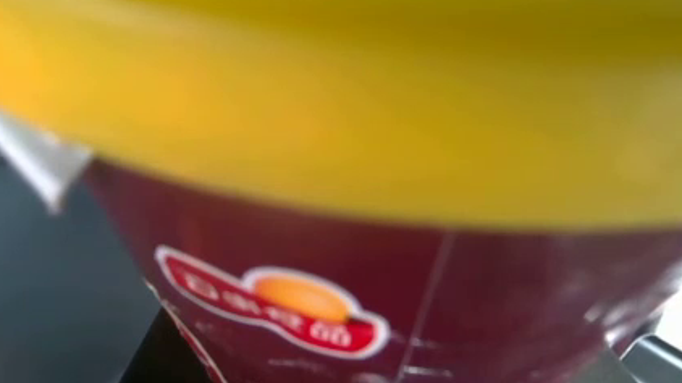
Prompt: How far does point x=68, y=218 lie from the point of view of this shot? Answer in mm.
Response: About 306mm.

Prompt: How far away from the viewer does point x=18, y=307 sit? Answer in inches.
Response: About 10.7in from the camera.

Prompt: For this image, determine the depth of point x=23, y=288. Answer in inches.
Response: Depth: 11.0in.

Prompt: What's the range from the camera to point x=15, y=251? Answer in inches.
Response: It's roughly 11.4in from the lens.

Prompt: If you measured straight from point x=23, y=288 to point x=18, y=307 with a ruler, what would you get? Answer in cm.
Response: 1.1cm or so.

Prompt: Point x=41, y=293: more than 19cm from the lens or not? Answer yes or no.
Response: yes

